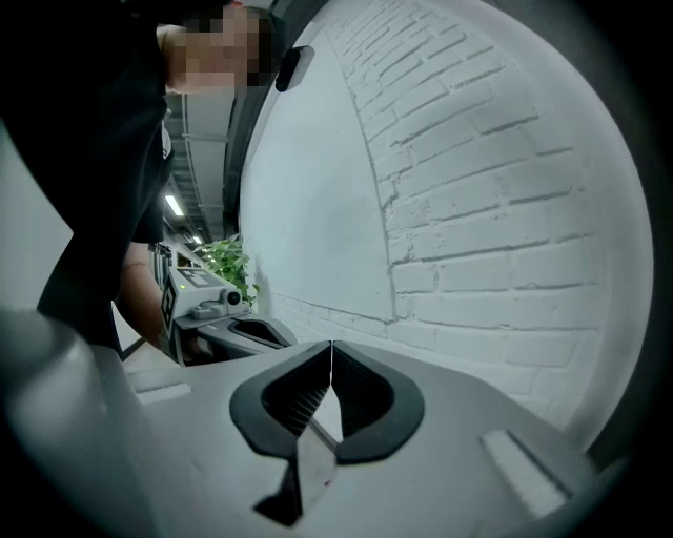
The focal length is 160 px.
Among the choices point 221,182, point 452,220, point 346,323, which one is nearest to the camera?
point 452,220

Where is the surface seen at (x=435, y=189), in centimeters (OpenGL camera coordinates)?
(17.7, 13.9, -24.4)

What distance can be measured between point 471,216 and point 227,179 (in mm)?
3691

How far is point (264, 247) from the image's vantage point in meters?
1.194

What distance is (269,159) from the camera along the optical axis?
984mm

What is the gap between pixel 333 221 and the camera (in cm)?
47.6

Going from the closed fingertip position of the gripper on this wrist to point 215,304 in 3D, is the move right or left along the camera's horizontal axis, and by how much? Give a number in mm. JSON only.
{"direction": "left", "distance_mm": 130}

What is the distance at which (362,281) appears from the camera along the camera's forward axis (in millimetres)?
413

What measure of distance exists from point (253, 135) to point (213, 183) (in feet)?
6.028

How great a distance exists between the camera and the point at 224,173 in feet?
7.402

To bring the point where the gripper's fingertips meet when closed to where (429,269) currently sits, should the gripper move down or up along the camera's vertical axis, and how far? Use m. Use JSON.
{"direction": "up", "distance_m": 0.048}

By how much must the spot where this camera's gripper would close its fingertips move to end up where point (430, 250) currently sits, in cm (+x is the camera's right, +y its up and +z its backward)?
(17.9, 8.3, -16.3)

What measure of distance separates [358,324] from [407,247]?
26.4cm

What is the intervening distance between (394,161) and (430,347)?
40.1 centimetres

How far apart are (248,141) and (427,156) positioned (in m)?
2.790

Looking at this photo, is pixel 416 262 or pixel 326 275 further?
pixel 326 275

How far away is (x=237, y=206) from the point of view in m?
3.525

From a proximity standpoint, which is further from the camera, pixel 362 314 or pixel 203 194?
pixel 203 194

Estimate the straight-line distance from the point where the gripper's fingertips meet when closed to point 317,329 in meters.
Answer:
0.590

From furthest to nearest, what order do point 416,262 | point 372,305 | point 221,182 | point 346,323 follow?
point 221,182, point 346,323, point 372,305, point 416,262

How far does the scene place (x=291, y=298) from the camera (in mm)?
836

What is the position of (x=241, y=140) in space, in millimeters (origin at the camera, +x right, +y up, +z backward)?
(-1447, 1902, -1792)

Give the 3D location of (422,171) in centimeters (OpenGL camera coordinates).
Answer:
(16.1, 18.1, -25.6)

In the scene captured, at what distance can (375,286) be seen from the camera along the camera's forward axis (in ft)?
1.240

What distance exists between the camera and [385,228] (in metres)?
0.340

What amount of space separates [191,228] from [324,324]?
6.025 meters

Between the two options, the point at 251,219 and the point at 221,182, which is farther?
the point at 221,182
